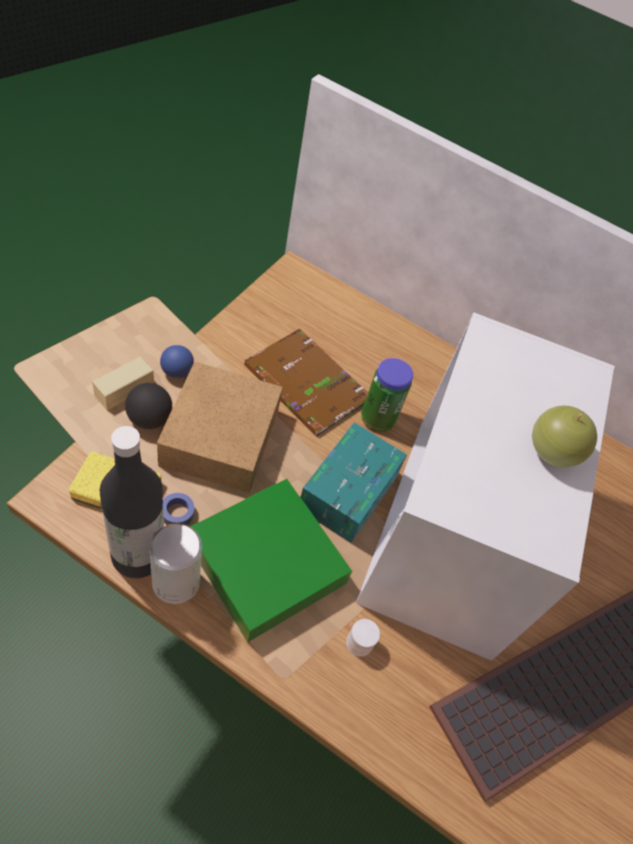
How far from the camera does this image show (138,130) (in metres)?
3.125

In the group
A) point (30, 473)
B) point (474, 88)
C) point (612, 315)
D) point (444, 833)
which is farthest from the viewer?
point (474, 88)

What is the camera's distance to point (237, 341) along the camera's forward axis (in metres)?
1.310

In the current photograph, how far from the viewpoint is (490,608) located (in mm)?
930

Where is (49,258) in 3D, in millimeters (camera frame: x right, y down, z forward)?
(-957, -585, 2624)

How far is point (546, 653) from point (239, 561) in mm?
454

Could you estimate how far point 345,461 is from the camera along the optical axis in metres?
1.118

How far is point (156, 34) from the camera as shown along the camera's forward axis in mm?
3546

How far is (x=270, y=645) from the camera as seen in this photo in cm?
100.6

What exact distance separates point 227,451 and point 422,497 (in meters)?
0.359

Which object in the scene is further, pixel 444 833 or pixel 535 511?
pixel 444 833

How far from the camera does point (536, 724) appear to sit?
982 millimetres

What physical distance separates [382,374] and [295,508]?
25.0cm

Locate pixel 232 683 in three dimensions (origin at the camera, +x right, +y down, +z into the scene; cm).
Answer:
(-21.6, 66.9, 187.6)

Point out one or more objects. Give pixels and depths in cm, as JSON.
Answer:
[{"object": "can", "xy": [175, 563], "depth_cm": 92.4}, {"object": "box", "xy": [352, 481], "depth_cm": 109.8}]

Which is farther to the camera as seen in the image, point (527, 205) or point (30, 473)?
point (30, 473)

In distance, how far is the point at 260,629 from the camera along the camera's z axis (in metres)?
0.986

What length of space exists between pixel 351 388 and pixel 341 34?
3257 millimetres
